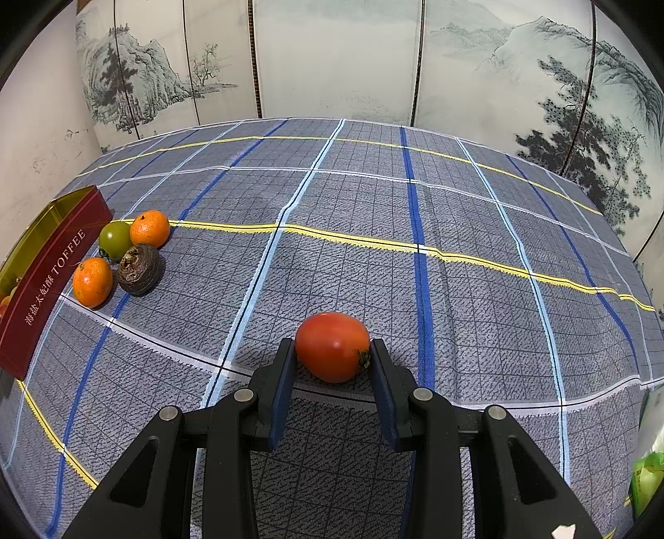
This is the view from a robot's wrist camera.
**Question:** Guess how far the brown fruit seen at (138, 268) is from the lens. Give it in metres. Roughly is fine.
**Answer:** 0.14 m

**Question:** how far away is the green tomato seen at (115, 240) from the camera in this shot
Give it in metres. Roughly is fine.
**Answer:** 0.15 m

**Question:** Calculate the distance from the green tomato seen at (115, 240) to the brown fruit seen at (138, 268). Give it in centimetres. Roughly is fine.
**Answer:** 5 cm

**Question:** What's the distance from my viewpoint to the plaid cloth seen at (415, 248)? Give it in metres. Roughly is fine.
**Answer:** 0.17 m

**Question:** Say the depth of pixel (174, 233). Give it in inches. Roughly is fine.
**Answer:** 7 in

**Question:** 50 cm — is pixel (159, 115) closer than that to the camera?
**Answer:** no

